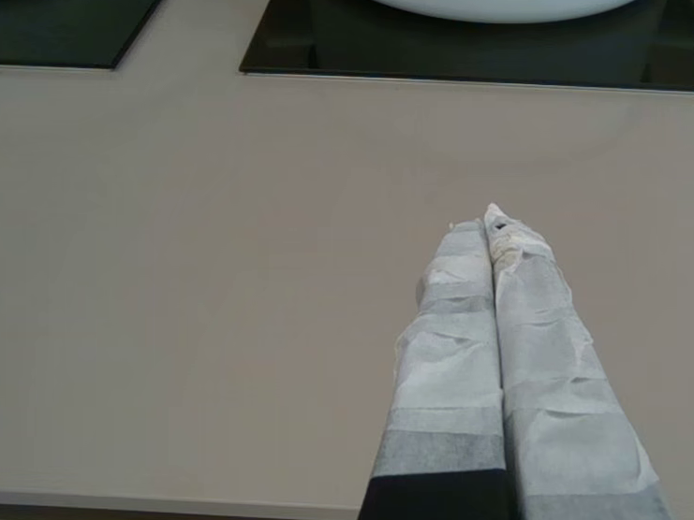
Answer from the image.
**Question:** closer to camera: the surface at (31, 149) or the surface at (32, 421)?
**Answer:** The surface at (32, 421)

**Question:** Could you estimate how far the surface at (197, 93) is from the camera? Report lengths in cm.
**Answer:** 38.5 centimeters

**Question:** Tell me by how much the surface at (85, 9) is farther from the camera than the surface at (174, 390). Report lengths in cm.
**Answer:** 19.2 centimeters

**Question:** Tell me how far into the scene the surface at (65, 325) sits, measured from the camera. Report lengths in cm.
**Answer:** 29.0 centimeters

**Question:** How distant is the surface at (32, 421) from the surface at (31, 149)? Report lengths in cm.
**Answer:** 17.3 centimeters

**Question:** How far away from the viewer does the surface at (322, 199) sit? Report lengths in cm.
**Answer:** 31.9 centimeters

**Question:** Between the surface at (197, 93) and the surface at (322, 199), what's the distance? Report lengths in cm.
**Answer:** 12.4 centimeters

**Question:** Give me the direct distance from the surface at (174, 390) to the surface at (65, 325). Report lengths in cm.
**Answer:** 6.6 centimeters

